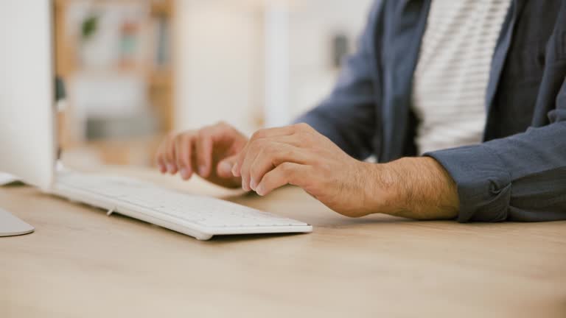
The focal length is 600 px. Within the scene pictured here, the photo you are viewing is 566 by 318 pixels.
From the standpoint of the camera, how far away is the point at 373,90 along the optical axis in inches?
51.7

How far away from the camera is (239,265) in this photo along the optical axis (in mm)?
500

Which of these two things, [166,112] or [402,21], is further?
[166,112]

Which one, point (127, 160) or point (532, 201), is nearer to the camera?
point (532, 201)

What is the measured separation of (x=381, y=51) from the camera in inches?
49.6

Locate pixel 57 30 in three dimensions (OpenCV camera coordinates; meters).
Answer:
(-0.96, -0.55, 2.57)

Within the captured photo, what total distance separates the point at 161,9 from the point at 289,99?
1.59 metres

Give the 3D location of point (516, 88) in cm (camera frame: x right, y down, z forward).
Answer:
(37, -11, 95)

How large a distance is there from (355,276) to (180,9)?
3.20 metres

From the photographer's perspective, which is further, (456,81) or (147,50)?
(147,50)

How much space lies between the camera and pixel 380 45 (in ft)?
4.14

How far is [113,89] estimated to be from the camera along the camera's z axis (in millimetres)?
3232

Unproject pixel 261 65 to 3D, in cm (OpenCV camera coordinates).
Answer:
(-16, -68, 442)

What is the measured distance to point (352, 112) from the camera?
129 cm

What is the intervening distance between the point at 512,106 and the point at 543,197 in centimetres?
30

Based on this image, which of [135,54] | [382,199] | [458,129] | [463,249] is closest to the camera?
[463,249]

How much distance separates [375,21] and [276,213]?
0.64 metres

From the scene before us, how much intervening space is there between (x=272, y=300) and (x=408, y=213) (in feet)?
1.08

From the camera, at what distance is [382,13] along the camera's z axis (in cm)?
125

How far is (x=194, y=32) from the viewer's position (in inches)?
149

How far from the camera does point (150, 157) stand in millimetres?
3262

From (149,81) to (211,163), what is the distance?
231cm

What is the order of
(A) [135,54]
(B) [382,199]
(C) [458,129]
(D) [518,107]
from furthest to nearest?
(A) [135,54] > (C) [458,129] > (D) [518,107] > (B) [382,199]
